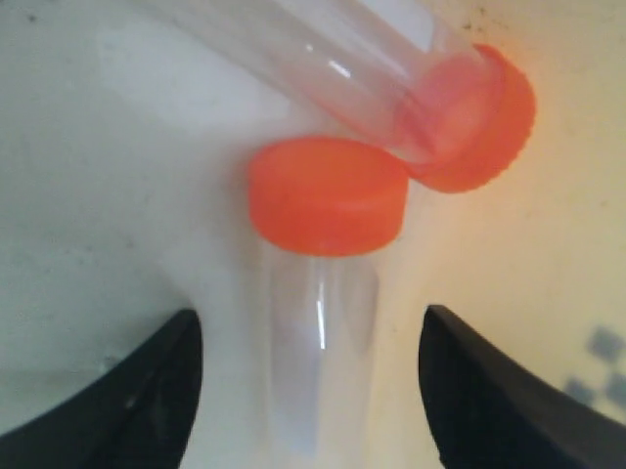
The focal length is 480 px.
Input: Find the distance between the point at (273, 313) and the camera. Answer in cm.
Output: 13.3 cm
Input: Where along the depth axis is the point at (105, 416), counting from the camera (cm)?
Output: 7.1 cm
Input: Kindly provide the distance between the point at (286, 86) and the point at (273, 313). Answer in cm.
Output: 6.1 cm
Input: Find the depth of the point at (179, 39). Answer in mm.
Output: 99 mm
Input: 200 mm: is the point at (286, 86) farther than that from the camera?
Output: no
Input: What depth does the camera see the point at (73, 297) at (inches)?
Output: 4.5 in
